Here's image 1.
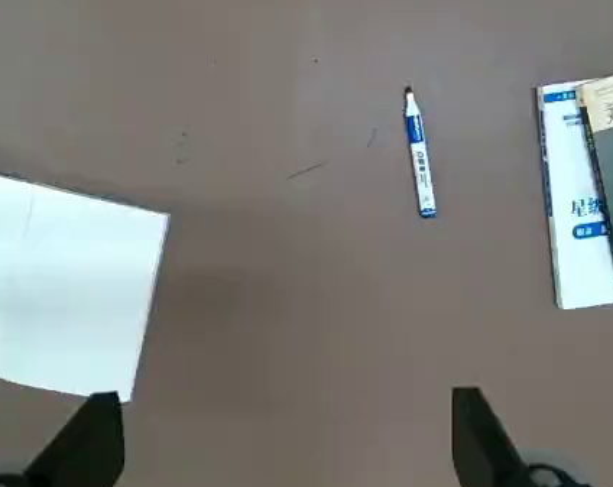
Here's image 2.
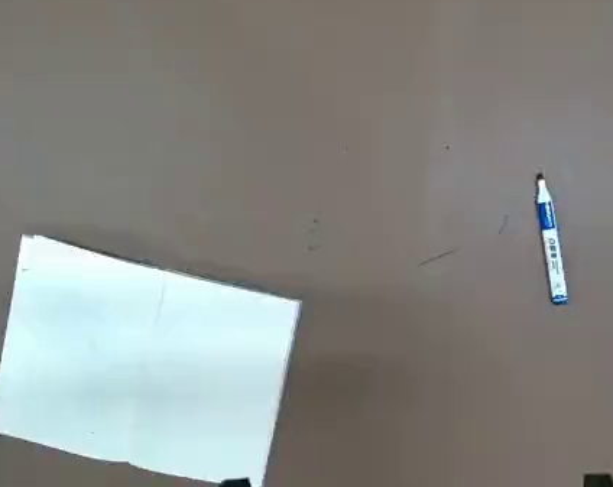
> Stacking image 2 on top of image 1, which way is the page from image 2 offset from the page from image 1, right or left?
right
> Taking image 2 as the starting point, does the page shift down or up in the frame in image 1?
up
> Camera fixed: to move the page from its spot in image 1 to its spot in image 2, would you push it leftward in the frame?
no
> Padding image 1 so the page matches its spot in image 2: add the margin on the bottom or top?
top
